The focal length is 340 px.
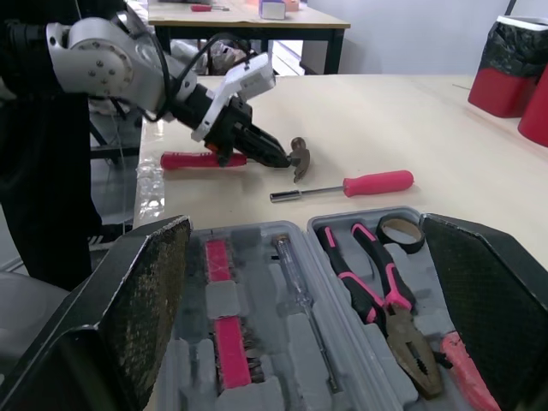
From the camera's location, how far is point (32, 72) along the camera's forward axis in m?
0.298

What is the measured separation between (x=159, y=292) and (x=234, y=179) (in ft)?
1.053

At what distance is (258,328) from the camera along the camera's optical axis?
9.07 inches

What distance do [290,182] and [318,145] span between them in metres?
0.106

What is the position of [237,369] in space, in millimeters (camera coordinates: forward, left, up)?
(201, 22, -99)

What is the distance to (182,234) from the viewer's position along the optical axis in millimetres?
95

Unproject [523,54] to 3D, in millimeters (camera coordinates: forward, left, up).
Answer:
(524, -394, 237)

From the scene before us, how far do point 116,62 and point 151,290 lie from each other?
298 millimetres

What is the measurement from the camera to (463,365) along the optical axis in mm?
208

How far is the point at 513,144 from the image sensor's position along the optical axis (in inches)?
20.48

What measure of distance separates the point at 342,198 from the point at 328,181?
3.5 centimetres

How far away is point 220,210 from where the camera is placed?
13.61 inches

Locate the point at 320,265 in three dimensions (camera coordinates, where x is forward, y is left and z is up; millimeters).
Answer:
(267, -37, -48)

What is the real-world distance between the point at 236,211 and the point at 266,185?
0.189 ft

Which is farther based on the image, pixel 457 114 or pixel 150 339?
pixel 457 114

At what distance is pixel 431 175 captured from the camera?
16.62 inches

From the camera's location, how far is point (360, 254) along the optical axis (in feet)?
0.935

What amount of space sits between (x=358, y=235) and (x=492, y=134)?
0.404 metres

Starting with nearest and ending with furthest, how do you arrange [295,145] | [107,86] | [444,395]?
1. [444,395]
2. [107,86]
3. [295,145]

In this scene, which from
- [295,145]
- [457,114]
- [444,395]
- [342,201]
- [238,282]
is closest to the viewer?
[444,395]

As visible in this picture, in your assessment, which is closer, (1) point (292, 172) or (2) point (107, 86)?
(2) point (107, 86)

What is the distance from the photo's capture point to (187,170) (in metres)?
0.405

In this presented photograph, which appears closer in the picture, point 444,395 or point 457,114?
point 444,395
